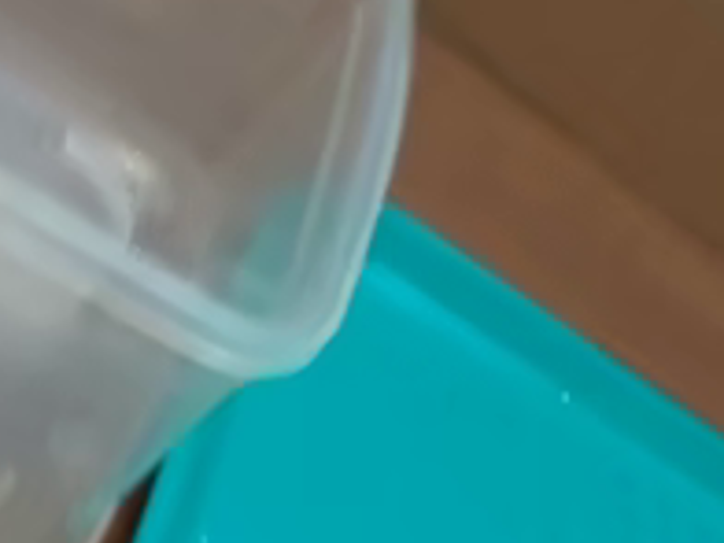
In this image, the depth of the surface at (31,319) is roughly 18.0 centimetres.
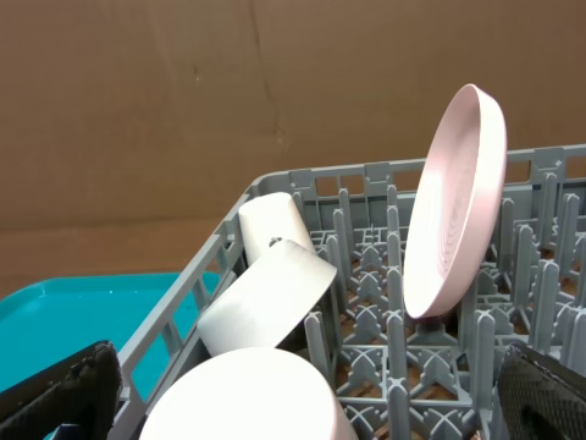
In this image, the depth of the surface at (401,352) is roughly 25.3 centimetres.
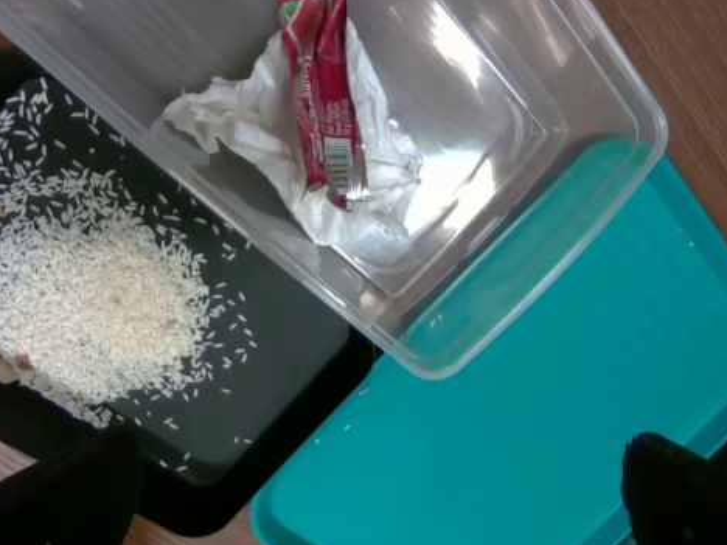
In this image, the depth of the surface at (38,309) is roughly 31.9 centimetres.
